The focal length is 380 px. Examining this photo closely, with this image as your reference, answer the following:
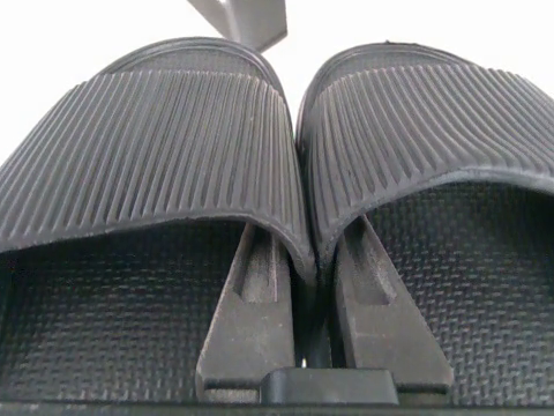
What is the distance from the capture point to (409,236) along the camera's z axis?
11.5 centimetres

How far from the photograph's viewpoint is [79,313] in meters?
0.104

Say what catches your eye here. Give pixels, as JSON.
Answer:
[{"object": "black slippers", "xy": [290, 150]}]

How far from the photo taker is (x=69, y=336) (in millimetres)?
100

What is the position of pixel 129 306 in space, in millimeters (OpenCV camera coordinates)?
(-41, 28, 105)

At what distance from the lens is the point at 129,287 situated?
10.9cm

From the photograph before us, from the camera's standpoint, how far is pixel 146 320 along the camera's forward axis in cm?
10.4

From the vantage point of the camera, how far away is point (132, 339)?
10.1cm

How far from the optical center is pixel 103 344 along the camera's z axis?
3.93 inches

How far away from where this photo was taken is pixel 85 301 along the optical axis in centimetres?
10.6
